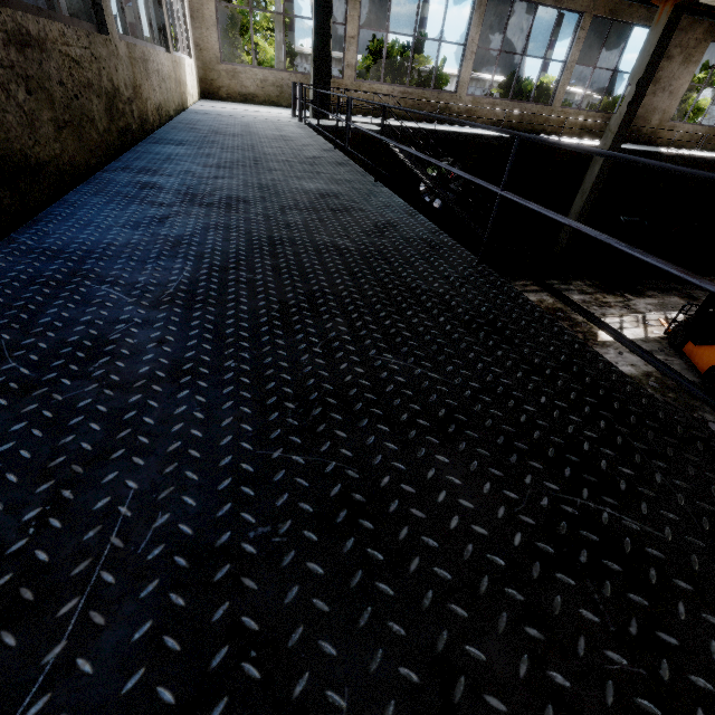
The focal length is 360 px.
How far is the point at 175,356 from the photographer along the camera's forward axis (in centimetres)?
118

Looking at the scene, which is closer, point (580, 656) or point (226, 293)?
point (580, 656)

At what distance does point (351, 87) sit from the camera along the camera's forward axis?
1173 cm

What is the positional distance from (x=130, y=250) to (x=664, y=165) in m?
2.21

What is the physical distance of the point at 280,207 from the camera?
2.66 meters

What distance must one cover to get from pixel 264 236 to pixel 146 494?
170cm

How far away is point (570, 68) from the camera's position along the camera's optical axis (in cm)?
1303

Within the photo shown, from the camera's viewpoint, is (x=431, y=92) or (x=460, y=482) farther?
(x=431, y=92)

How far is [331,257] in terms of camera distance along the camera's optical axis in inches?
78.1

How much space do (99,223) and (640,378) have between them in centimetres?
1052

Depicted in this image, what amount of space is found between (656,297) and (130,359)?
16.1 meters

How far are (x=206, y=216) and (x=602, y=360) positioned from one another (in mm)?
2352

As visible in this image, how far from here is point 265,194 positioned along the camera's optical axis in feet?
9.48

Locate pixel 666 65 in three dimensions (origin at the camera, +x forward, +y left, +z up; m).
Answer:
(13.81, -11.93, 11.29)

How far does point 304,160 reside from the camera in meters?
4.32

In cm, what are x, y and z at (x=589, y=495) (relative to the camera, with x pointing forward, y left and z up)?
(91, -59, -35)

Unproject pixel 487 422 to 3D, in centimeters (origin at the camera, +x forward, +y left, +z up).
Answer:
(108, -39, -20)

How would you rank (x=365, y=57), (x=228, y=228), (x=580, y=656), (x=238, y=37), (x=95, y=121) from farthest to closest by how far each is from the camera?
(x=365, y=57) → (x=238, y=37) → (x=95, y=121) → (x=228, y=228) → (x=580, y=656)

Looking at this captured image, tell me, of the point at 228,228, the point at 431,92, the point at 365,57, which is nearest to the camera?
the point at 228,228

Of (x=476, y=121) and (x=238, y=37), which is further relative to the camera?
(x=238, y=37)

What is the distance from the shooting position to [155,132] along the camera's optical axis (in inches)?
193

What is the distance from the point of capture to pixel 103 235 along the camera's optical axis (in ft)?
6.29

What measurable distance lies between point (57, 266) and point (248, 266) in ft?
2.67
